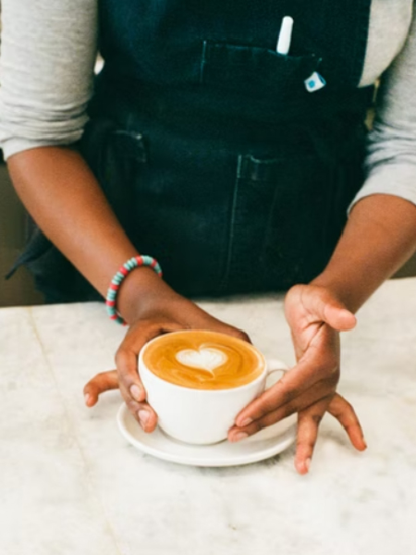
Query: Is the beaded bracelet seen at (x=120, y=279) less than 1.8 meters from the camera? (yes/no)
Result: Yes.
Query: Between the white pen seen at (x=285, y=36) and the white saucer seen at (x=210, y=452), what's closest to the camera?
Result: The white saucer.
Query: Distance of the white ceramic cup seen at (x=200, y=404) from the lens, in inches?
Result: 34.4 inches.
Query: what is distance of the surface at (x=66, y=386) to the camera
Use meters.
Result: 1.000 meters.
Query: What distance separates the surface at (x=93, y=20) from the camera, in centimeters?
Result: 113.1 centimeters.
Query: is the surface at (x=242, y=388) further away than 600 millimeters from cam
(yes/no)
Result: Yes.
